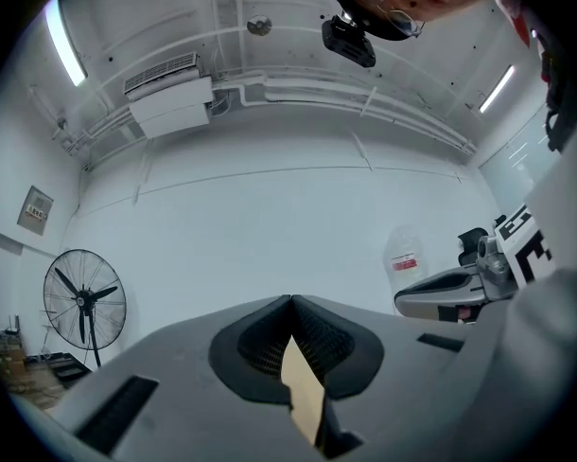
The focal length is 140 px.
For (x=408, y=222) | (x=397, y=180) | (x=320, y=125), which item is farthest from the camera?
(x=320, y=125)

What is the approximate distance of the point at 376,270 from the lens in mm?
989

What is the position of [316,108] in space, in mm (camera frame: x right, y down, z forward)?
(422, -1828, 1705)

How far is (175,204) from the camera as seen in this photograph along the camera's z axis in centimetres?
102.6

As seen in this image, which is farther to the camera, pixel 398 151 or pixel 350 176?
pixel 398 151

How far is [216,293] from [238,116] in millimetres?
2056

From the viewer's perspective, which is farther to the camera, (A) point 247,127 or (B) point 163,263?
(A) point 247,127

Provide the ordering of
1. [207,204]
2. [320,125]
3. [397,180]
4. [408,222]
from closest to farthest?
1. [207,204]
2. [408,222]
3. [397,180]
4. [320,125]

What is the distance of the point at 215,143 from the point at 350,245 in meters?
1.696

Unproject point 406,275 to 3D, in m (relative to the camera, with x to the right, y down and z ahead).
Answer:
(0.826, 0.316, 0.819)

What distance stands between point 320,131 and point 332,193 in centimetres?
96.2

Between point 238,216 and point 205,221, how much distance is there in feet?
0.871

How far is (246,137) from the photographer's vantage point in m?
1.370

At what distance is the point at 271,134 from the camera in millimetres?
1411

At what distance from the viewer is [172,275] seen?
842mm

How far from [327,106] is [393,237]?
4.668ft

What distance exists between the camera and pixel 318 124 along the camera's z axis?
1567mm

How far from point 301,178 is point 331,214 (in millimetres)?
419

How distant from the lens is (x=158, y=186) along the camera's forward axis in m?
1.079

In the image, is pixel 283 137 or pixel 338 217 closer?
pixel 338 217

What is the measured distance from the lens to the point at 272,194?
3.716ft

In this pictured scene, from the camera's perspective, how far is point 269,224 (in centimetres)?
104.0

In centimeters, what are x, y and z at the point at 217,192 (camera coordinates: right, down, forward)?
(-59.8, -31.9, 109.7)
